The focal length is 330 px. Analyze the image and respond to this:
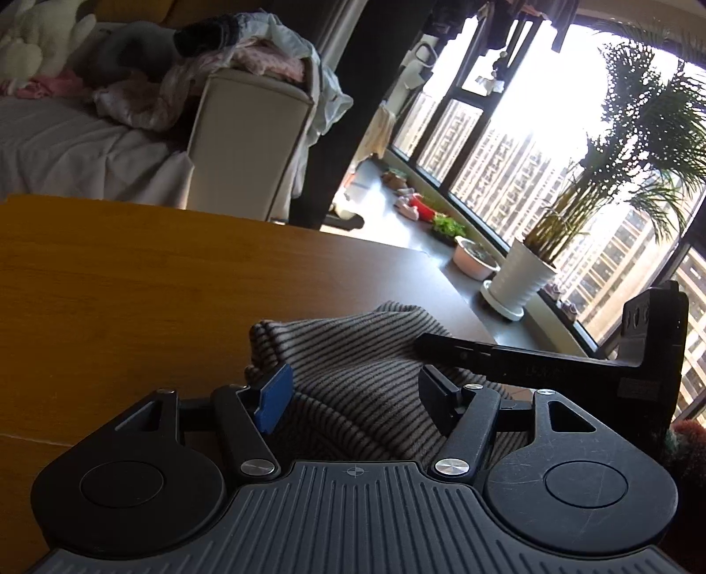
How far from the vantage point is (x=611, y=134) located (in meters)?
1.256

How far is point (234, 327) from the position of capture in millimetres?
232

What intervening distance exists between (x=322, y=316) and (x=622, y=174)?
1.848m

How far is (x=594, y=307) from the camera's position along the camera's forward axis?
5.188 feet

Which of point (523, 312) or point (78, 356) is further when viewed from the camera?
point (523, 312)

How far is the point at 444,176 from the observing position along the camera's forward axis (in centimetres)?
293.3

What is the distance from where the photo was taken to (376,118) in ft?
4.817

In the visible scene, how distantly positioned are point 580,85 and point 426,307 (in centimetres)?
245.5

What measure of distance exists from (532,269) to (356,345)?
1.704 metres

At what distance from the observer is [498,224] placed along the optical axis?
7.760 ft

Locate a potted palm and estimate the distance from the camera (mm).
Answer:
(574, 212), 1440 mm

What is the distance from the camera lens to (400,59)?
1.030 meters

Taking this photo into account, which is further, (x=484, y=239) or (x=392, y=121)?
(x=484, y=239)

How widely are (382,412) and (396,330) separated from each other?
2.64 inches

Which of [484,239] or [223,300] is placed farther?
[484,239]

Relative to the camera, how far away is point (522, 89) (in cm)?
207.4

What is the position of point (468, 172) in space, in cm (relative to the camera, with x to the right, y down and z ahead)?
(101.8, -105.2, 264.9)

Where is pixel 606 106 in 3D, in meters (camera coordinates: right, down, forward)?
(1.465, -1.076, 1.251)
